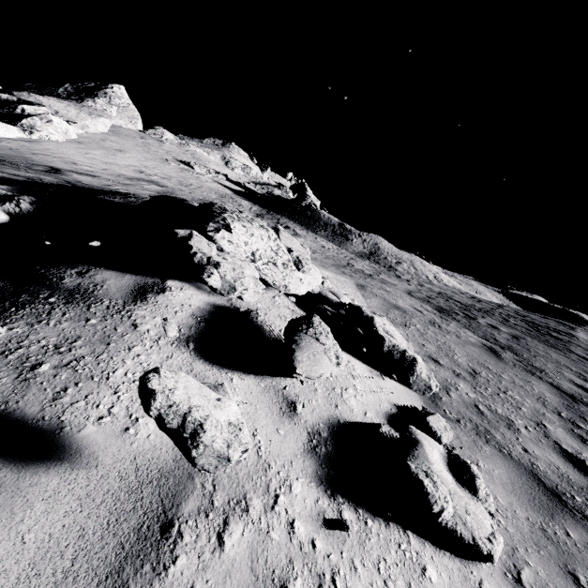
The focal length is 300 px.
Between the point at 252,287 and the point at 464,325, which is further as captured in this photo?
the point at 464,325

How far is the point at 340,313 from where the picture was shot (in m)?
4.92

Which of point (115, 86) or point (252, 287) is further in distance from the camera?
point (115, 86)

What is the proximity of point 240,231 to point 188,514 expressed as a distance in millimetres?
2659

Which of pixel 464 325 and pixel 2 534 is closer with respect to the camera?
pixel 2 534

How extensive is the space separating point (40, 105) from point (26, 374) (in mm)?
38860

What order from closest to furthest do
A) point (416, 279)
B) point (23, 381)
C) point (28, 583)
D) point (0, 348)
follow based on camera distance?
point (28, 583)
point (23, 381)
point (0, 348)
point (416, 279)

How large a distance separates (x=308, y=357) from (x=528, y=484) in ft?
9.26

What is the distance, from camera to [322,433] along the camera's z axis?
2652mm

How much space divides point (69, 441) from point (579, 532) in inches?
173

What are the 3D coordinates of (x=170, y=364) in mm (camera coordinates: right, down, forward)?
(-1067, 607, 2589)

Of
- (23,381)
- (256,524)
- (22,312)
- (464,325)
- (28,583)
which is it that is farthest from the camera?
(464,325)

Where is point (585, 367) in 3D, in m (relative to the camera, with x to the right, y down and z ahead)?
(8.56, 2.15, 8.78)

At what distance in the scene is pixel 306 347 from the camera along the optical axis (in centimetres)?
310

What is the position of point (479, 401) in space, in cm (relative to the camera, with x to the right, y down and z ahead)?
(294, 171, 474)

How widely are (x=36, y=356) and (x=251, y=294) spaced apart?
70.0 inches

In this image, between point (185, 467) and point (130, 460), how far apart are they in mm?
323

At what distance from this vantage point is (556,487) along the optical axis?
11.0ft

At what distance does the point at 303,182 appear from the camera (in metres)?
43.0

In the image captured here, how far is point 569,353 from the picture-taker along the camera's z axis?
9.95 m

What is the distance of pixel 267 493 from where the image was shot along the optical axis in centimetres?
199

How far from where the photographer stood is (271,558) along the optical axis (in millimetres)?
1683

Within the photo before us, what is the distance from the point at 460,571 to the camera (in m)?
2.10
